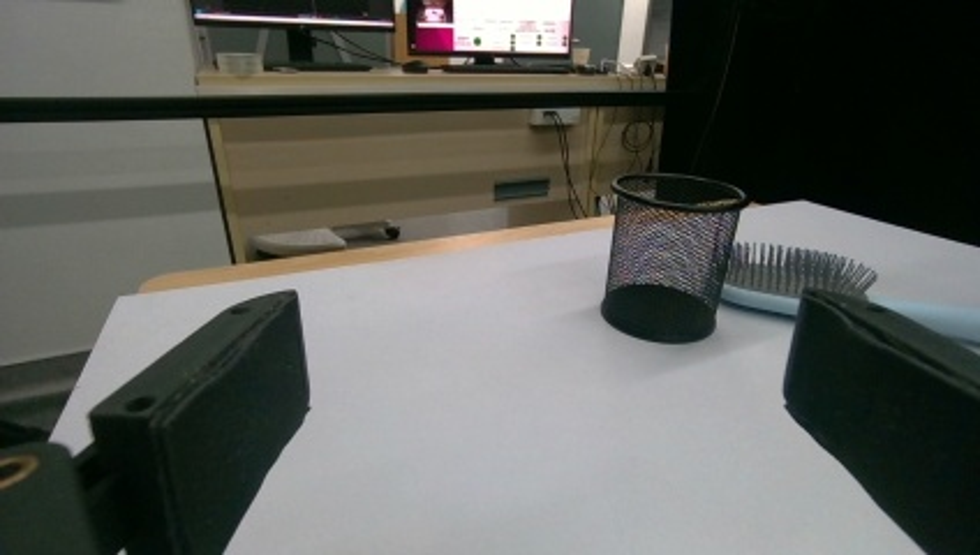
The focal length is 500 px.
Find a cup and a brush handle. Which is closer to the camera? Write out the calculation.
Cup: pixel (678, 211), depth ≈ 30.4 cm
Brush handle: pixel (953, 320), depth ≈ 35.8 cm
Comparison: 30.4 < 35.8
Answer: cup
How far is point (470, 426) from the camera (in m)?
0.26
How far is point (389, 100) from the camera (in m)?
1.10
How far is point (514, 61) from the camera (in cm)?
184.4
